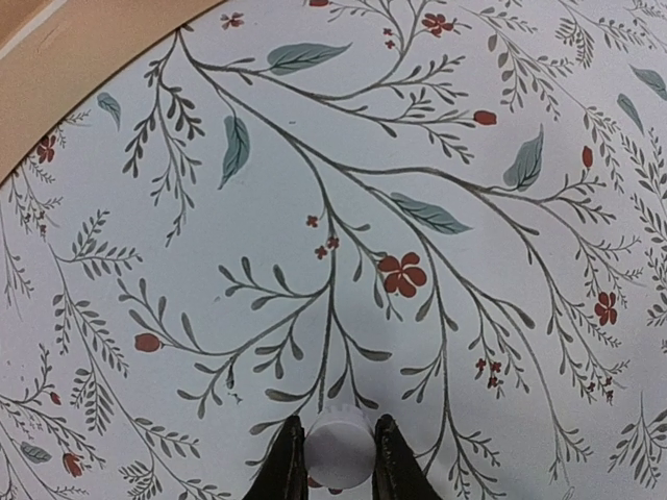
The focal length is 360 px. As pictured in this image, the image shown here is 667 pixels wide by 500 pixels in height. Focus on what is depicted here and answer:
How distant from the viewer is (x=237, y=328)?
0.376ft

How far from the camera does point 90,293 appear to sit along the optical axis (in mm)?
115

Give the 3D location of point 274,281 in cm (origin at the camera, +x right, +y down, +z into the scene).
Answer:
(-2.0, 1.1, 11.6)

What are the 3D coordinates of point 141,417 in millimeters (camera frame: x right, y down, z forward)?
(-74, 64, 111)

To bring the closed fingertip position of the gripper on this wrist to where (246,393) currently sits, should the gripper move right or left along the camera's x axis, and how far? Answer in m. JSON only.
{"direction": "left", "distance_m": 0.032}

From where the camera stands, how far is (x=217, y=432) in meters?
0.11

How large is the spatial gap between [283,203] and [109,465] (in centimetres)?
13.1

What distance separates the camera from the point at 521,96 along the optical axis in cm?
12.3

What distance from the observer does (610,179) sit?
0.12 m

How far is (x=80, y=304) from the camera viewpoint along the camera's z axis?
0.12m

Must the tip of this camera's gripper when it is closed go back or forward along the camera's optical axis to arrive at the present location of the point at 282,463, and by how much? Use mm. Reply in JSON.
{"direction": "back", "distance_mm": 25}

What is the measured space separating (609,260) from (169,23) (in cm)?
21.5

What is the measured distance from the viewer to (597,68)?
0.13 m

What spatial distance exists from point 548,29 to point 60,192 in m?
0.23

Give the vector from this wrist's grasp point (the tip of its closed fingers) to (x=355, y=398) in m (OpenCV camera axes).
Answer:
(0.006, -0.002, 0.019)

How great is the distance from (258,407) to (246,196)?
0.07m

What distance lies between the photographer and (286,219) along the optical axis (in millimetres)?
118

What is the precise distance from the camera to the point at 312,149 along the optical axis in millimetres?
120

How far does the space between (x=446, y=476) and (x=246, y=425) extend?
76mm

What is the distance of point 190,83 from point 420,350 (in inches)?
5.21

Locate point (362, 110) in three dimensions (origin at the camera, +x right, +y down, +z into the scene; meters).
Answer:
(0.010, -0.050, 0.122)

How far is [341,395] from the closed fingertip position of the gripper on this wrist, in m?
0.02
